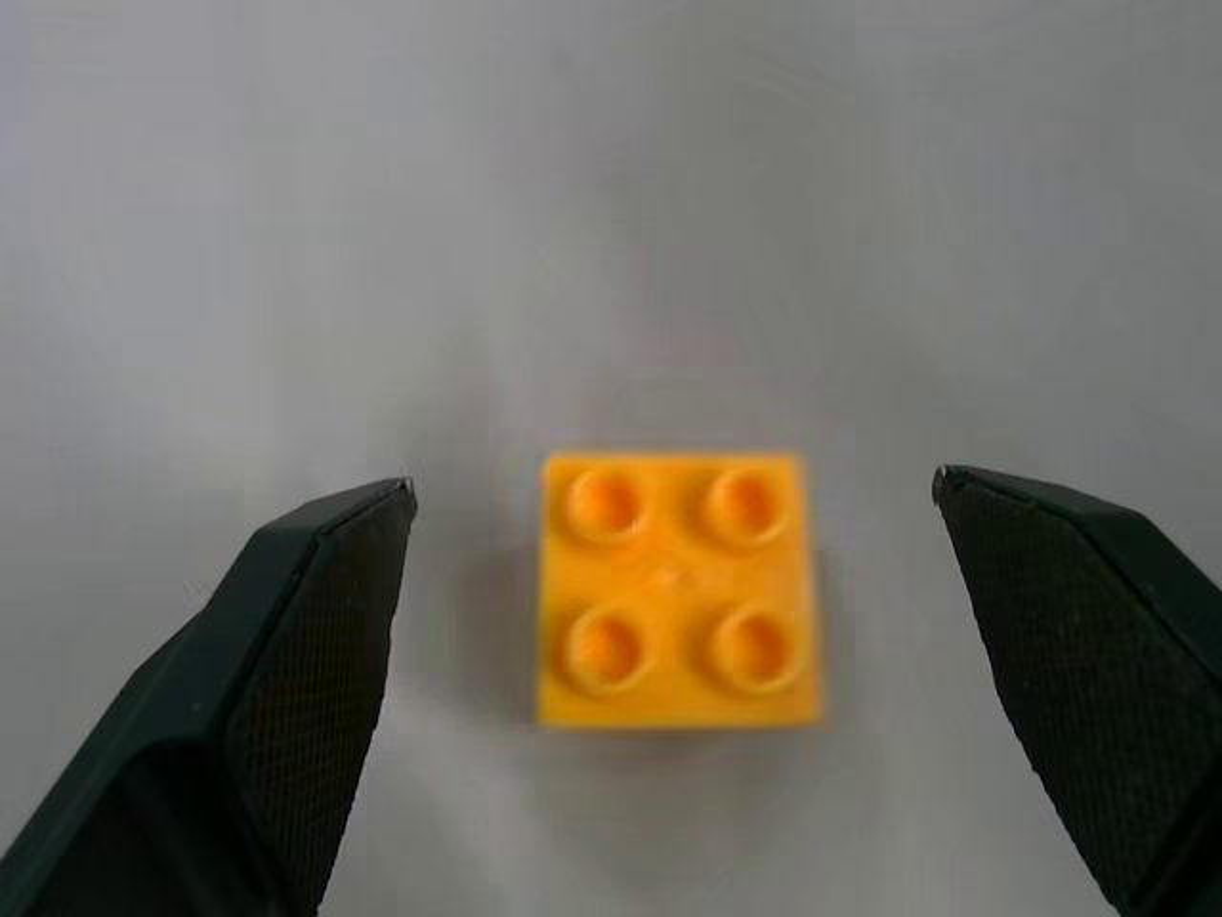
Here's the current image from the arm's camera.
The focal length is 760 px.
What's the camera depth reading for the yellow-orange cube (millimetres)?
97 millimeters
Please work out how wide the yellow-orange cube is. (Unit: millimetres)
35 millimeters
